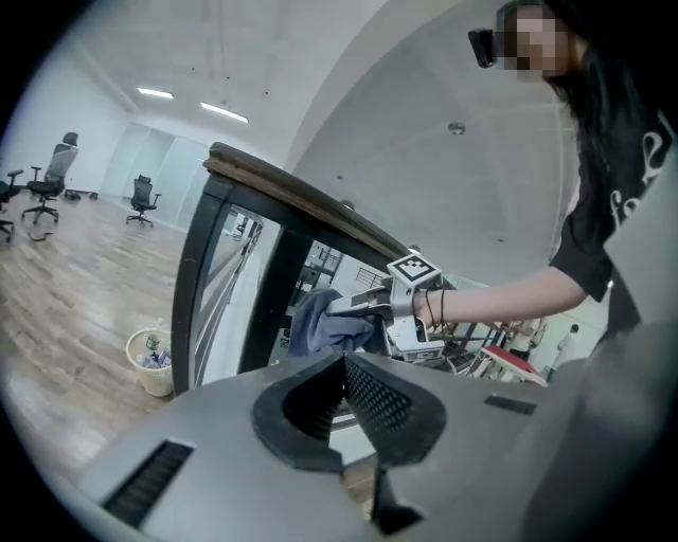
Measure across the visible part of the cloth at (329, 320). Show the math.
True size ≈ 12.5 cm
Opposite edges: (292, 324), (364, 317)
Size in pixels = √((364 - 292)² + (324 - 317)²) = 72 px
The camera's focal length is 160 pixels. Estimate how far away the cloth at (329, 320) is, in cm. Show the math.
Distance from the camera = focal length · true size / size in pixels = 160 · 12.5 / 72 = 27.8 cm
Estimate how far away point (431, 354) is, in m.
0.203
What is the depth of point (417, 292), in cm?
24.7
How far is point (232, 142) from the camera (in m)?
3.458
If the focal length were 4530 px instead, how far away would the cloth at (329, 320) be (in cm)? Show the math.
Distance from the camera = focal length · true size / size in pixels = 4530 · 12.5 / 72 = 786.5 cm
